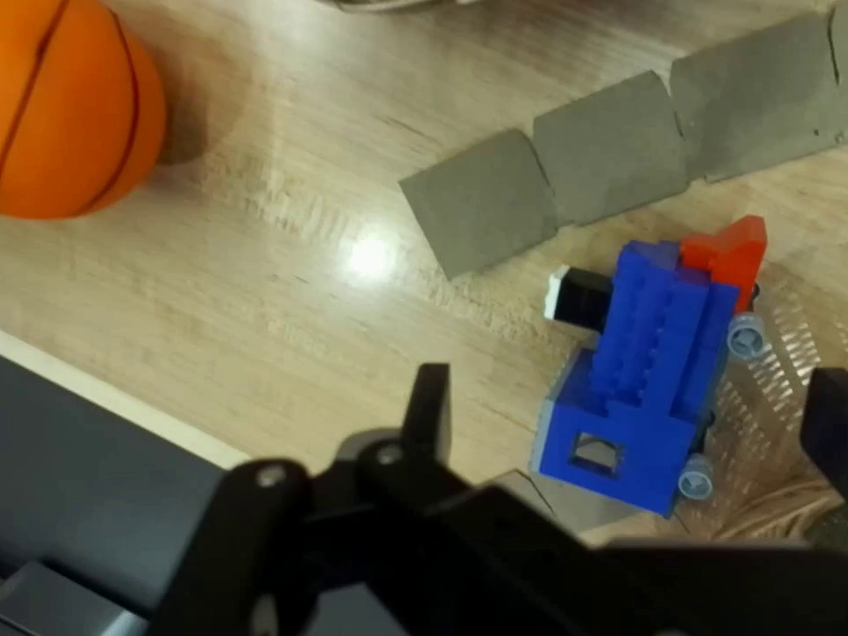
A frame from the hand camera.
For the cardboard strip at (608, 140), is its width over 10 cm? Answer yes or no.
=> no
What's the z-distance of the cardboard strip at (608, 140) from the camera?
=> Roughly 23.5 cm from the viewpoint.
